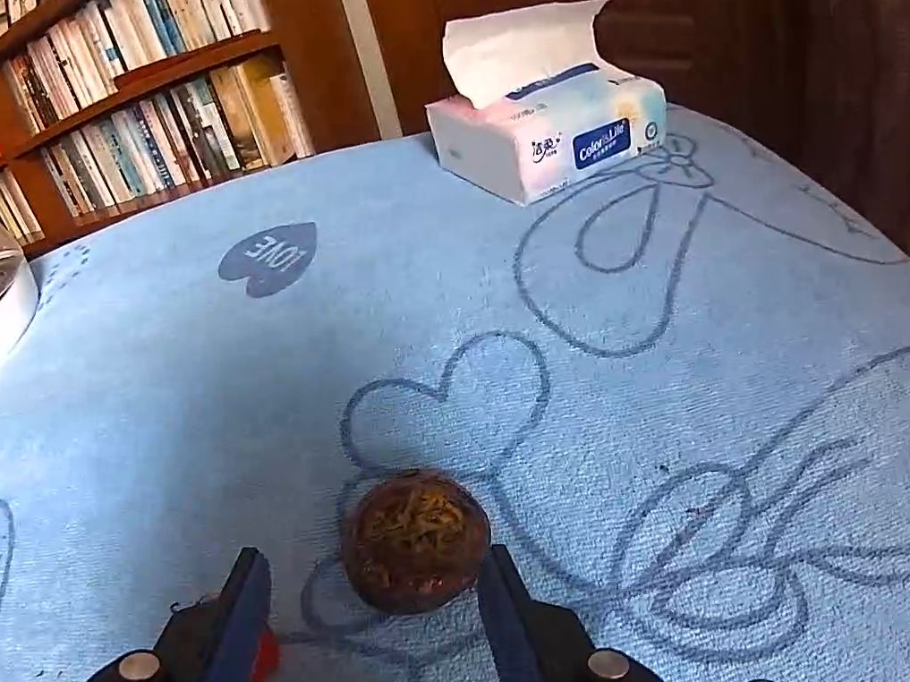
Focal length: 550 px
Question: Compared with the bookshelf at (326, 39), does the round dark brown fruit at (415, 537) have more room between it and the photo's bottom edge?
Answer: No.

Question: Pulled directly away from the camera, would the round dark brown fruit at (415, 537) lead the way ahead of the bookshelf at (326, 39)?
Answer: No.

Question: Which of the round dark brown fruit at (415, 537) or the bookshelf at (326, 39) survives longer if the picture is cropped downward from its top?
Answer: The round dark brown fruit.

